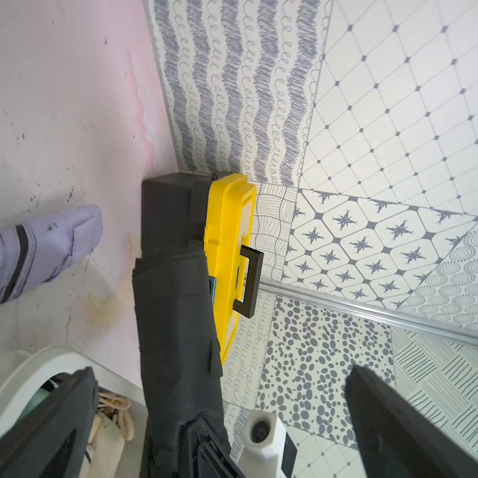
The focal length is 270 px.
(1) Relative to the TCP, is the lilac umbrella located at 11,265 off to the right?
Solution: no
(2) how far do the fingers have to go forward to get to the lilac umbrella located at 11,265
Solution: 13.1 centimetres more.
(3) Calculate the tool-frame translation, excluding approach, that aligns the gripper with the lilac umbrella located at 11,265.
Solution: Move 18.1 centimetres to the left and 4.0 centimetres down.
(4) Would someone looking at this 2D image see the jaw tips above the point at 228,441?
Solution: Yes.
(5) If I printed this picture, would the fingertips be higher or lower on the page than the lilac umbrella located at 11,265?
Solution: In the picture, the fingertips appear lower than the lilac umbrella located at 11,265.
